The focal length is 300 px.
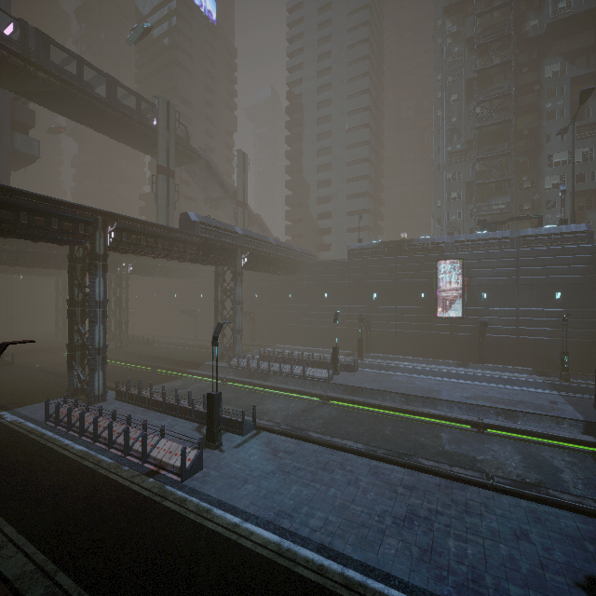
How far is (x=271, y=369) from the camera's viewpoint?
27.4m

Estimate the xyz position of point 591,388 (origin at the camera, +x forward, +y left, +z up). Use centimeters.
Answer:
(2284, -2252, -696)

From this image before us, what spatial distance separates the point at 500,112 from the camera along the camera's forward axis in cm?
4078

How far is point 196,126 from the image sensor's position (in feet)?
191

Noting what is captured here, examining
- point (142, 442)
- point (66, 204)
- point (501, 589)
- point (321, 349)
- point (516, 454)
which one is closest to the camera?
point (501, 589)

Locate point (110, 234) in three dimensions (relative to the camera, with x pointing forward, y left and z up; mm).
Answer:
(19859, 12505, 4251)

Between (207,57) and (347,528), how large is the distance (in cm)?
7932

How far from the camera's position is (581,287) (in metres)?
28.0

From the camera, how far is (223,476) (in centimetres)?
1136

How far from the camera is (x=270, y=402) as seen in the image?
2256 centimetres

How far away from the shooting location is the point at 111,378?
2912 centimetres

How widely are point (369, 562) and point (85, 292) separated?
20.5 meters

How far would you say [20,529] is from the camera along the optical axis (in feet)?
28.6

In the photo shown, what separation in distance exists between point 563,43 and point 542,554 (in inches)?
2325

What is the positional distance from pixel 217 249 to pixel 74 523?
22.0 meters

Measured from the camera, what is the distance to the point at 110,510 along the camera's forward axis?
373 inches

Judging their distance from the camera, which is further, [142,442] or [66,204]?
[66,204]

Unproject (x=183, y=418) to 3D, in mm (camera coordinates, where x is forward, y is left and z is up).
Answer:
(16641, 6370, -6734)

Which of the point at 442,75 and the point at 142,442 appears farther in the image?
the point at 442,75

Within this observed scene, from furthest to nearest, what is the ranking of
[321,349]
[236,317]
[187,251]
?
1. [321,349]
2. [236,317]
3. [187,251]

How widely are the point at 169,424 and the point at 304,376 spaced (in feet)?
39.2

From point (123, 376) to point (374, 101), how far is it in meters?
60.5

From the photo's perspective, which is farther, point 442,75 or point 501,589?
point 442,75
